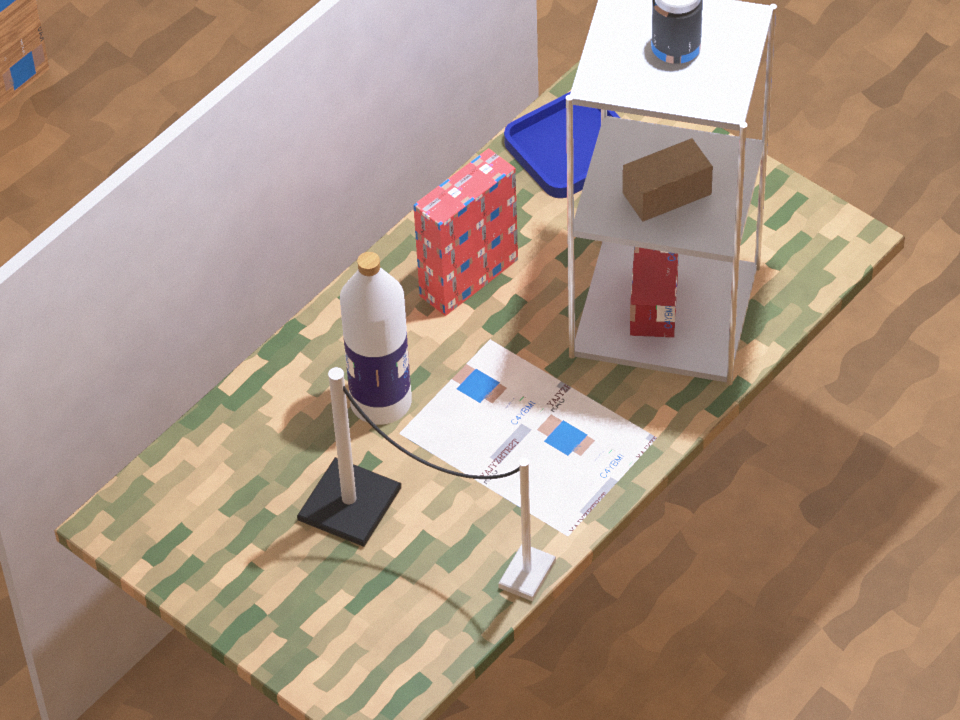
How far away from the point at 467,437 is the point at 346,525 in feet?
0.754

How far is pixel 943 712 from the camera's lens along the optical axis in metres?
4.980

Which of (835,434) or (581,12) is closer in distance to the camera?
(835,434)

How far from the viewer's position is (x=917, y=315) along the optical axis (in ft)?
17.941

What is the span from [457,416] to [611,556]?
74.2 centimetres

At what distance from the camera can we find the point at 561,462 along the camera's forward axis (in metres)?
4.467

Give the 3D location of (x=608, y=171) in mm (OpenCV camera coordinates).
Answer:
(178, -262, 4426)

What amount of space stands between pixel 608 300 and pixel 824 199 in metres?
0.381

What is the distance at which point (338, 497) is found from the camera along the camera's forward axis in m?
4.423

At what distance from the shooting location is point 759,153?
4439 millimetres

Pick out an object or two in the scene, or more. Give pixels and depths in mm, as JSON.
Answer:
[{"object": "box", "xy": [466, 231], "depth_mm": 4537}]

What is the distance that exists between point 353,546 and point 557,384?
1.298 ft

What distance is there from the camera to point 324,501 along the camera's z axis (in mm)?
4419

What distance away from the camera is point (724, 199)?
4.389m

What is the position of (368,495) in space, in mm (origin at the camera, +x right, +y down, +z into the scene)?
(-155, 188, 4424)

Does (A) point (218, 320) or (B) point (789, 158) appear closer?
(A) point (218, 320)

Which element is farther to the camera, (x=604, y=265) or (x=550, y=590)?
(x=604, y=265)

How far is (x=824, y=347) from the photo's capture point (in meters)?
5.432
